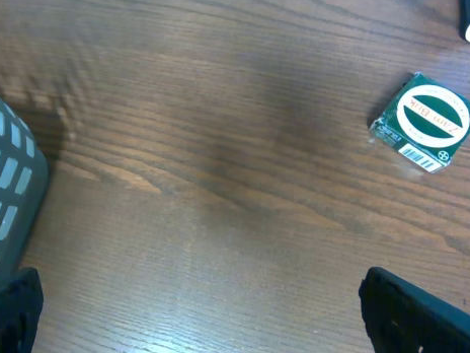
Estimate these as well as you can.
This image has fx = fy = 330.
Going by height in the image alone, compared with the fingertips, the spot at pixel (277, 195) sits higher.
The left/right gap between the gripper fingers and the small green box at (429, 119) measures 19.4 cm to the right.
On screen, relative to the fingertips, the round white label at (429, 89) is higher.
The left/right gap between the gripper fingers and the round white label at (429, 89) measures 19.9 cm to the right.
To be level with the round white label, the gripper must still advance 21.2 cm.
